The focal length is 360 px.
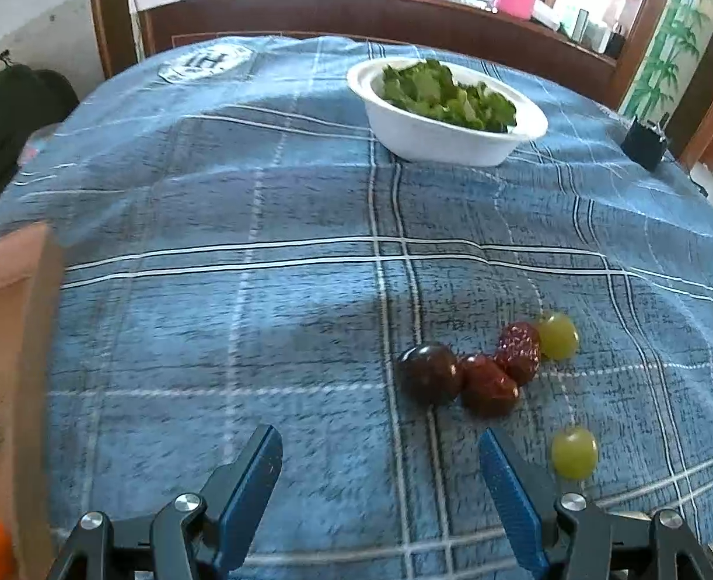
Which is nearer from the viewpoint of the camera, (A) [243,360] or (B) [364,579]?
(B) [364,579]

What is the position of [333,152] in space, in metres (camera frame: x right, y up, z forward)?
(-0.018, 0.100, 0.247)

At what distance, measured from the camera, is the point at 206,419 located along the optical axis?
134 mm

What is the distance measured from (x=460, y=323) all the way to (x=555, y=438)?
0.071 m

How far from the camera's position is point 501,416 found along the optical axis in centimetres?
14.2

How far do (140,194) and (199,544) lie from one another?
0.718 ft

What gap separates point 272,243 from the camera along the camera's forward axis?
19.3 cm

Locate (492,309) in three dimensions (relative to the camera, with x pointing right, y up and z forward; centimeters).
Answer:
(6.9, -0.9, 17.5)

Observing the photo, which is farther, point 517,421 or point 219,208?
point 219,208

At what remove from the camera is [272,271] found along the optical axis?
182 mm

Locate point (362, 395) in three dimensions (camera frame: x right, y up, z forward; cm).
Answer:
(0.2, -4.4, 14.6)

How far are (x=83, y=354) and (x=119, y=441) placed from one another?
0.182ft

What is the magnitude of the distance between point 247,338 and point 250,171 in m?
0.118

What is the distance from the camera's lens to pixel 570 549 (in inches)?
1.91

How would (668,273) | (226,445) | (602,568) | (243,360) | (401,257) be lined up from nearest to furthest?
(602,568) → (226,445) → (243,360) → (401,257) → (668,273)

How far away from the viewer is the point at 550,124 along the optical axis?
0.344 meters

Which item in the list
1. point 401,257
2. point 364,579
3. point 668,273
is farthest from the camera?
point 668,273

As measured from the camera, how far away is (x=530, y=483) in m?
0.073

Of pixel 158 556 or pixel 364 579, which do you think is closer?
pixel 158 556

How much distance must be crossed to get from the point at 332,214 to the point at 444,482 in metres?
0.154

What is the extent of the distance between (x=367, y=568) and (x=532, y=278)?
0.172 metres

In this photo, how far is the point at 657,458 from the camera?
12.6cm

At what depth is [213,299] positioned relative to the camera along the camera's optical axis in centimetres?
17.0
